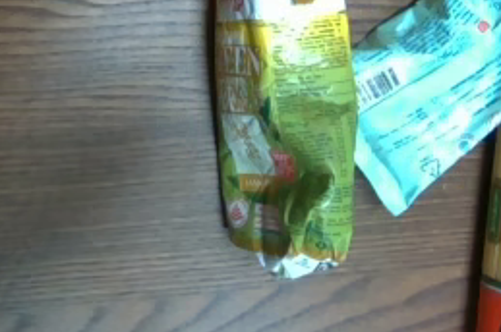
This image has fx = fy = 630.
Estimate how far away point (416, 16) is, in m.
0.304
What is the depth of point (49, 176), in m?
0.305
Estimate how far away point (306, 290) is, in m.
0.331
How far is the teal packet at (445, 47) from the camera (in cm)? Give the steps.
Physical span ≈ 6.8 cm
Edges: (416, 5), (498, 125)
Apparent span = √((498 - 416)² + (125 - 5)²) = 145 px
Depth = focal length · physical span / apparent span = 630 · 6.8 / 145 = 29.5 cm
